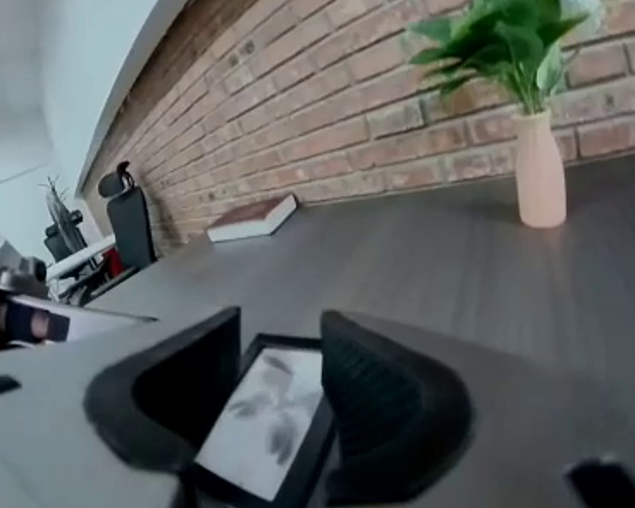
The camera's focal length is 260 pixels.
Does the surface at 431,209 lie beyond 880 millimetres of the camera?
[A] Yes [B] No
B
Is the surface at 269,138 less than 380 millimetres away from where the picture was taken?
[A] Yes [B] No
B
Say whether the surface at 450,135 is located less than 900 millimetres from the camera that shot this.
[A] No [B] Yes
B
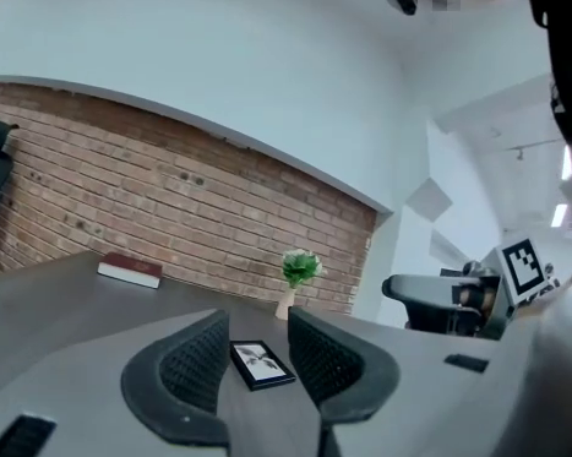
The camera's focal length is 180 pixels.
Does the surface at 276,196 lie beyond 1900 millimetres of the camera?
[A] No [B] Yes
A
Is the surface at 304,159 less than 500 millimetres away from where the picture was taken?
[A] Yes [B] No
B
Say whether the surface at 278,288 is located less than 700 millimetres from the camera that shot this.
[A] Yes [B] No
B
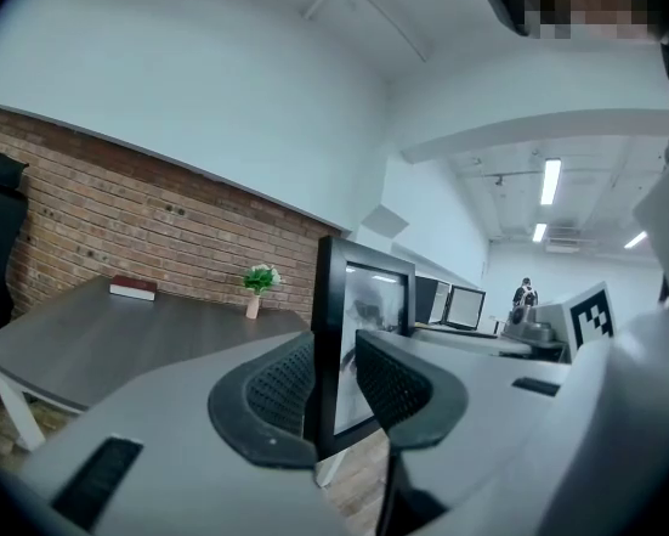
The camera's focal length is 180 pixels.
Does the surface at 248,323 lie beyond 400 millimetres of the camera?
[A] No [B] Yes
B
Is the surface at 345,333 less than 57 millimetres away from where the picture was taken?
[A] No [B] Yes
A
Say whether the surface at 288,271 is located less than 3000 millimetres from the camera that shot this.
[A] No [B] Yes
B
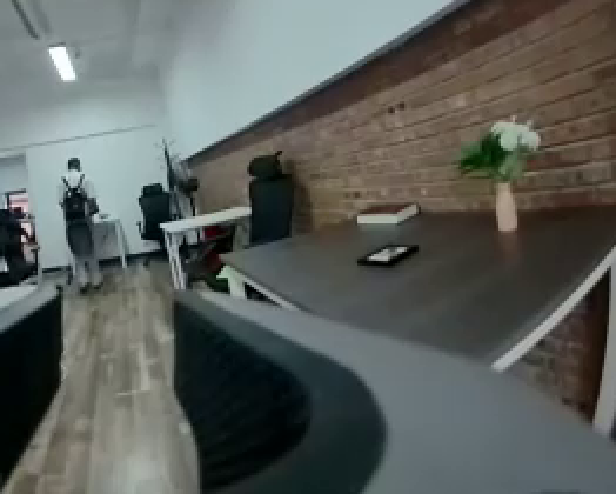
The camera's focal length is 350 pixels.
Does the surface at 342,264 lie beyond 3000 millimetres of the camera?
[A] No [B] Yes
A
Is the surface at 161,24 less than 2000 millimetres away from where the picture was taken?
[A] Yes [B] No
B
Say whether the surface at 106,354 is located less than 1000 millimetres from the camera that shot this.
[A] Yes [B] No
B
